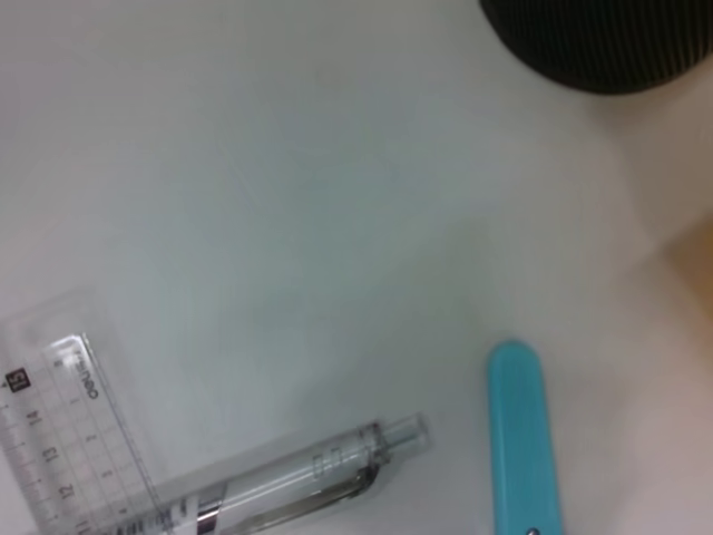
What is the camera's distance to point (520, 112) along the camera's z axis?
7.74 inches

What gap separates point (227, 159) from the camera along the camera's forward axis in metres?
0.192

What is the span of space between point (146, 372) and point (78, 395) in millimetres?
19

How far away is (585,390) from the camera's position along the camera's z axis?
18.9 centimetres

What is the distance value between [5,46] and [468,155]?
0.446 ft

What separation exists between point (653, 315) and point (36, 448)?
173mm

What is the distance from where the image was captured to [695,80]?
19.9cm

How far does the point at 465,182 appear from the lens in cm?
19.4

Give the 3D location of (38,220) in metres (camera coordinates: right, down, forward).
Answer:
(-0.090, -0.014, 0.189)

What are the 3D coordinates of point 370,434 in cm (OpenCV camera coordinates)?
(0.2, 4.5, 18.4)

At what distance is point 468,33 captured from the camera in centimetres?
19.9

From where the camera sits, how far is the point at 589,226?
0.194m

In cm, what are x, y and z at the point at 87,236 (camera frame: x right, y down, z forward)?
(-7.7, -0.9, 18.9)

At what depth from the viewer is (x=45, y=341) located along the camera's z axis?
18.5cm

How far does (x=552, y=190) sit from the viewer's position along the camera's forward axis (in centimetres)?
19.4

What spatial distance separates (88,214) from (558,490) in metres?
0.150

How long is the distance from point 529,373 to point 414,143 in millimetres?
72
